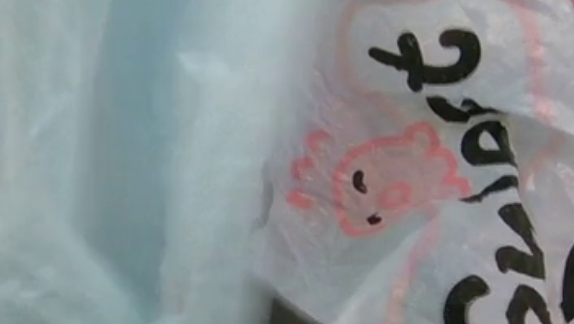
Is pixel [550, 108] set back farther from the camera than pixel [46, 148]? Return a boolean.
true
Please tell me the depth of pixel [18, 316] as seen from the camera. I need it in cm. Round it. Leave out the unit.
8
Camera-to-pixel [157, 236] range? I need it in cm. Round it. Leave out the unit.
10
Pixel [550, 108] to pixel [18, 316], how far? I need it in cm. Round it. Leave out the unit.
13
